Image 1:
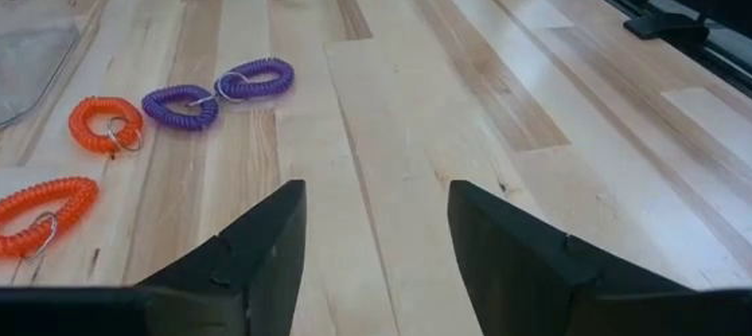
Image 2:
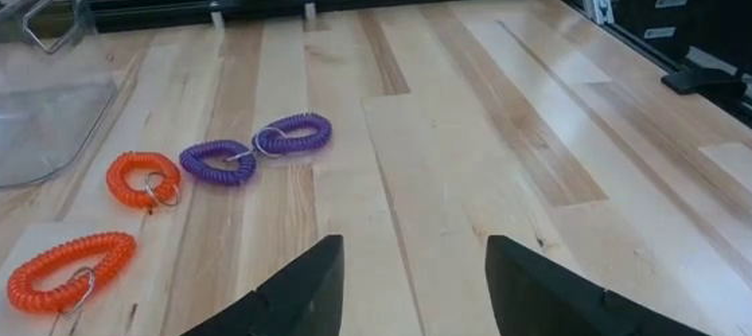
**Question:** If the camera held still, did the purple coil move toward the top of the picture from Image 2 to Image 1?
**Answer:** yes

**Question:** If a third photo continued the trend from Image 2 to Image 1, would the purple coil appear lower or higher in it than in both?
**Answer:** higher

